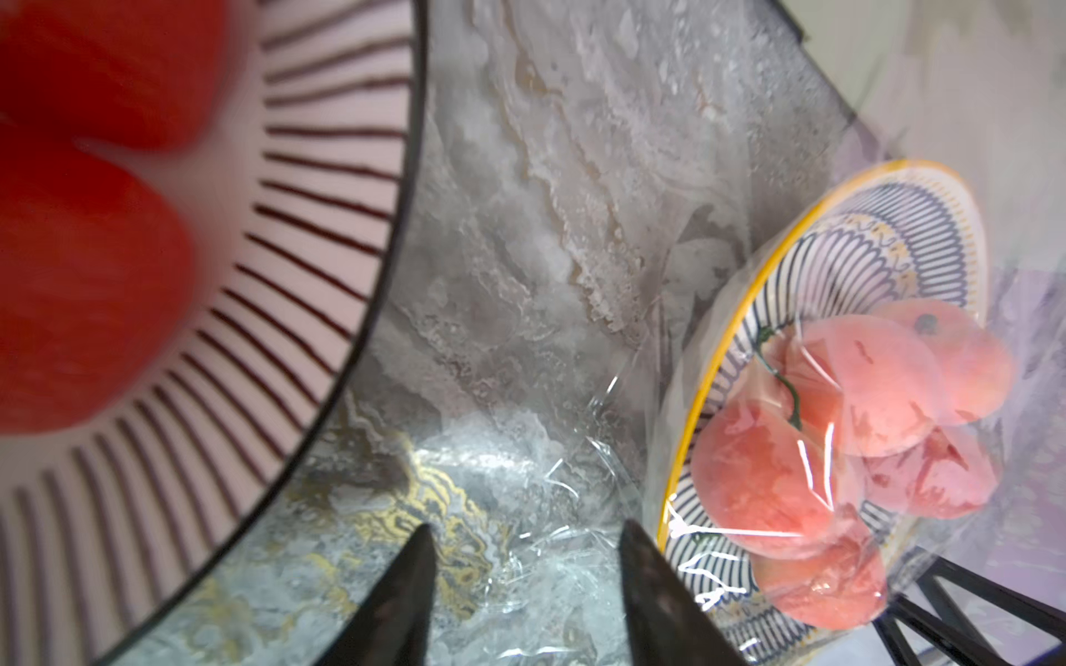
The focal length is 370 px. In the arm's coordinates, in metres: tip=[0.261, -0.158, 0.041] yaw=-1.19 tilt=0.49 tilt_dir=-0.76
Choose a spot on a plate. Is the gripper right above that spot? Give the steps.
Plate: pixel (131, 495)
Spot straight below the gripper: (489, 471)
Error right in the image ≈ -0.068 m
Error up in the image ≈ 0.035 m (as if seen from straight overhead; perspective puts the point's pixel below the landing spot)
Image right, in the arm's axes = (cos(yaw), sin(yaw)) = (cos(-1.19), sin(-1.19)) = (0.372, -0.928)
Image up, in the arm's axes = (-sin(yaw), cos(yaw)) = (0.928, 0.372)
Move = error right × image right + error up × image up = -0.068 × (0.372, -0.928) + 0.035 × (0.928, 0.372) = (0.007, 0.076) m
New position = tip + move = (0.261, -0.158) + (0.007, 0.076) = (0.268, -0.082) m
Length of the move = √(0.007² + 0.076²) = 0.076 m
Lined up (within 0.02 m)? 0.076 ≥ 0.02, so no
